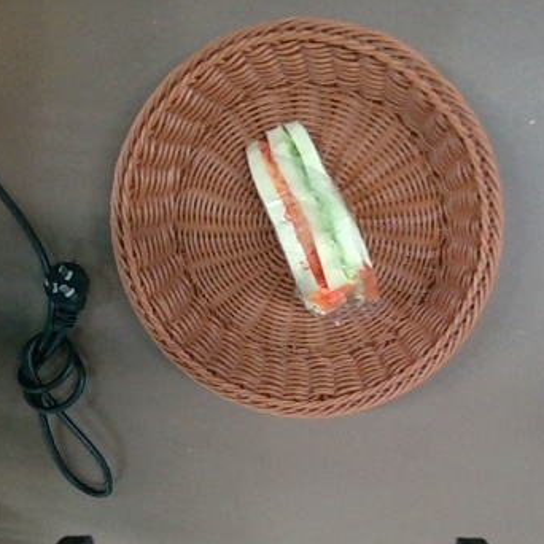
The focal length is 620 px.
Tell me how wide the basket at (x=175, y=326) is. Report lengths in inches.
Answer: about 11.5 inches
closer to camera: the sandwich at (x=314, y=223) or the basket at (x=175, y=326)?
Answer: the sandwich
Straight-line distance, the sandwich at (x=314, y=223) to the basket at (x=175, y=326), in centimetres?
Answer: about 15.7 centimetres
